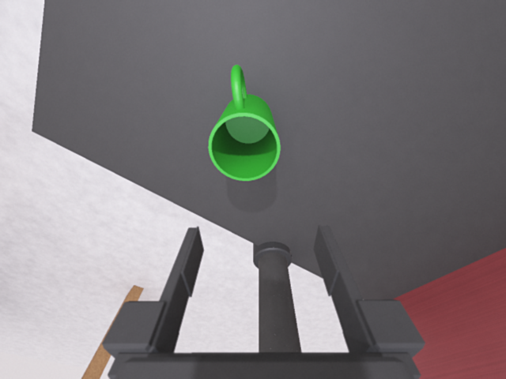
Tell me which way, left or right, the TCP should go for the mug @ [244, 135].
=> left
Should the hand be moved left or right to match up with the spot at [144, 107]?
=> left
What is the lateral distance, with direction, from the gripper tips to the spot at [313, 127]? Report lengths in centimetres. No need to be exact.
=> right by 9 cm
